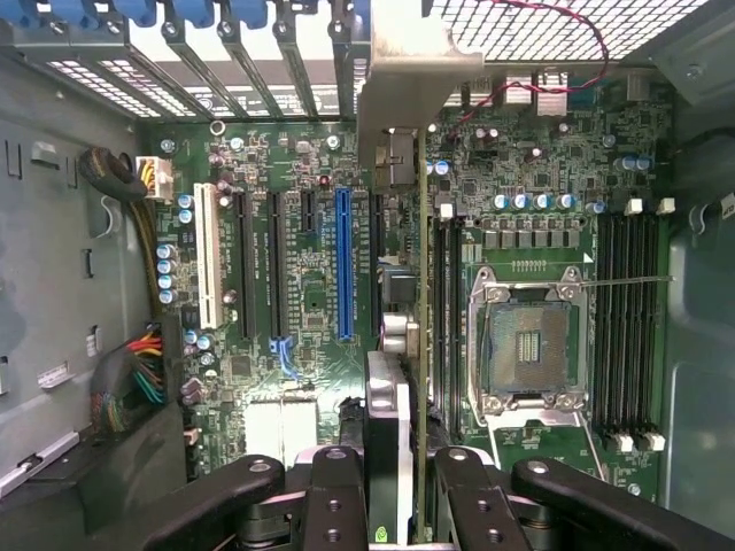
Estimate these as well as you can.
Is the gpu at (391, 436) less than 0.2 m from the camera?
Yep.
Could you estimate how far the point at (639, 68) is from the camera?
Roughly 242 mm from the viewpoint.
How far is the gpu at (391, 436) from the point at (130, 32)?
I get 168 mm.
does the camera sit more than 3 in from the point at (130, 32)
Yep.
